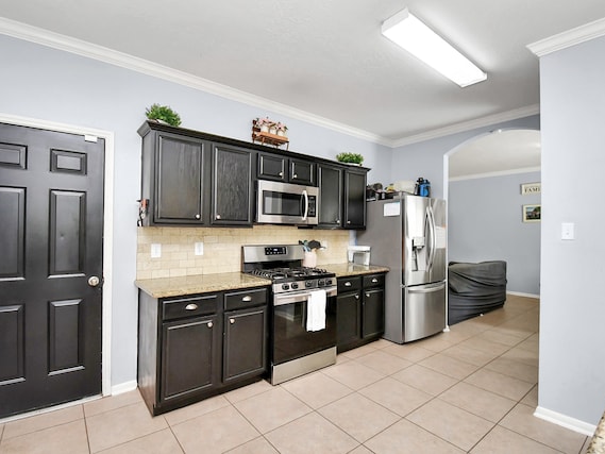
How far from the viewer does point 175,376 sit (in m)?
2.32

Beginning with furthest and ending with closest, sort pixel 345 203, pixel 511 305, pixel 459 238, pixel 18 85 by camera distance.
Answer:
pixel 459 238
pixel 511 305
pixel 345 203
pixel 18 85

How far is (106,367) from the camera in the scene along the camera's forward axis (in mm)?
2571

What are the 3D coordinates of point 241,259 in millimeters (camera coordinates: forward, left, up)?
(3280, 630, -344)

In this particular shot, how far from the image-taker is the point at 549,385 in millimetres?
2311

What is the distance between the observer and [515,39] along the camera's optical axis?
237 cm

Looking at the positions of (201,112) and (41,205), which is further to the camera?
(201,112)

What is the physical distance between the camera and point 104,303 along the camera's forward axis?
101 inches

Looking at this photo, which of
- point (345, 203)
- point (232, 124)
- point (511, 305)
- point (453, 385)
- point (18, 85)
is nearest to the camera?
point (18, 85)

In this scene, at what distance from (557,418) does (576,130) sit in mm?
2091

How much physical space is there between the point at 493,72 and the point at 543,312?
2135 millimetres

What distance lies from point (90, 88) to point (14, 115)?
547mm

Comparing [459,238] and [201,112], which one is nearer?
[201,112]

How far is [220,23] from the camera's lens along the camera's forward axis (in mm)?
2248

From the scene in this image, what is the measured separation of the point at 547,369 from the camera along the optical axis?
2327mm

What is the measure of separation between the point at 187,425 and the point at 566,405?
270 centimetres

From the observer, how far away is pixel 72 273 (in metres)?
2.46

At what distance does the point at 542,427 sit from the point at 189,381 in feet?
8.44

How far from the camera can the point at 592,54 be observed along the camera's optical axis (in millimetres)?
2194

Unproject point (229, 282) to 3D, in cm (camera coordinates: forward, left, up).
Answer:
(263, 61, -46)

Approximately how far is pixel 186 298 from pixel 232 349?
0.59 meters

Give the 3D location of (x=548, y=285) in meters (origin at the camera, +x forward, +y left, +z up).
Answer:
(2.33, -1.85, -0.44)
